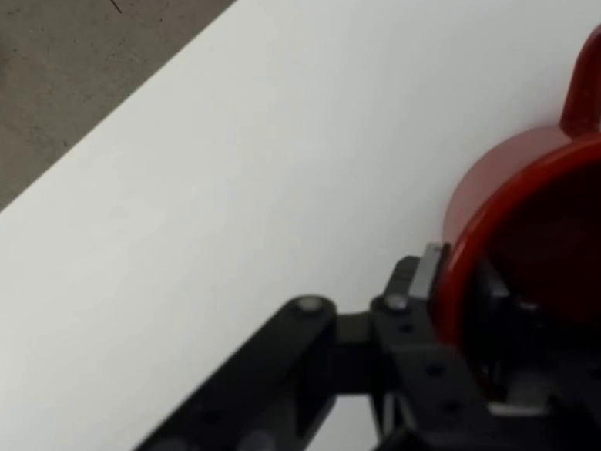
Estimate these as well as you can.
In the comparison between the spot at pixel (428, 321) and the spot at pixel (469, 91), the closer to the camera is the spot at pixel (428, 321).
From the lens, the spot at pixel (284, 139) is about 22 cm away.
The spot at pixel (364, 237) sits 22 cm from the camera.
